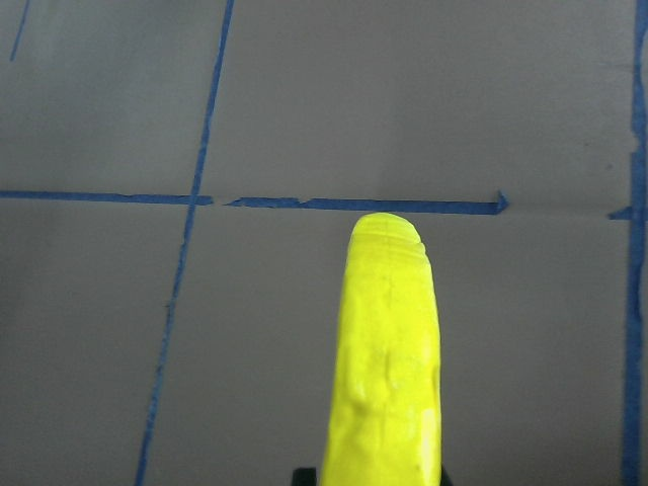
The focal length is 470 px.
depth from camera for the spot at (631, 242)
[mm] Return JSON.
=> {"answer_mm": 324}
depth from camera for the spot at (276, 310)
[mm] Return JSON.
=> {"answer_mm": 426}
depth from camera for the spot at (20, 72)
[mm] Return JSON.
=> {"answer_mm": 683}
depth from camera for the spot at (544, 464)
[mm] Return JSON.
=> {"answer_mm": 317}
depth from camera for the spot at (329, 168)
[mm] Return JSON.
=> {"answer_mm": 435}
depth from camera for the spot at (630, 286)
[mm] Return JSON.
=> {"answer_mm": 319}
